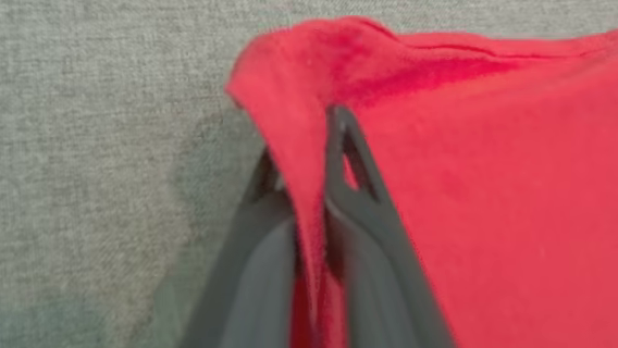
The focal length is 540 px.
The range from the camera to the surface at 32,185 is 11.4 centimetres.
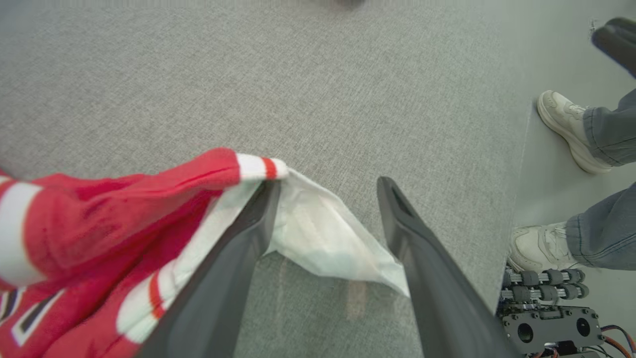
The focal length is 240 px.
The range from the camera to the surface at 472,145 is 19.2 centimetres.
